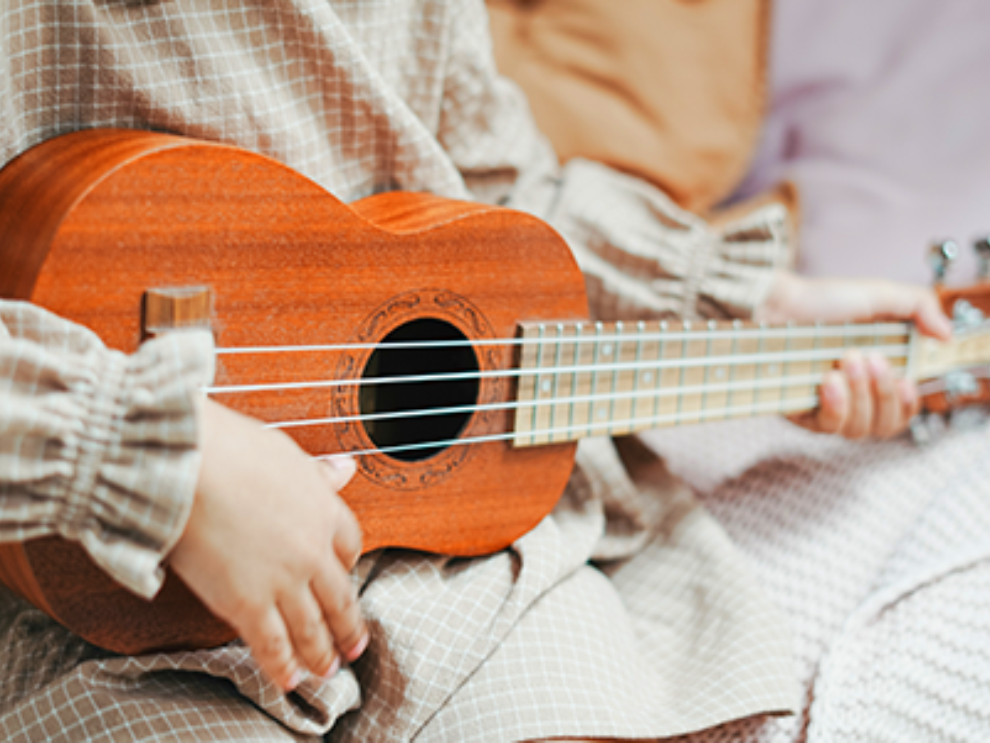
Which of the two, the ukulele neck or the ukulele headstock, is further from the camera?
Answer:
ukulele headstock
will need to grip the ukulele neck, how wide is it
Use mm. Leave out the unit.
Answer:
47
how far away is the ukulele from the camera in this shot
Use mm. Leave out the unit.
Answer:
429
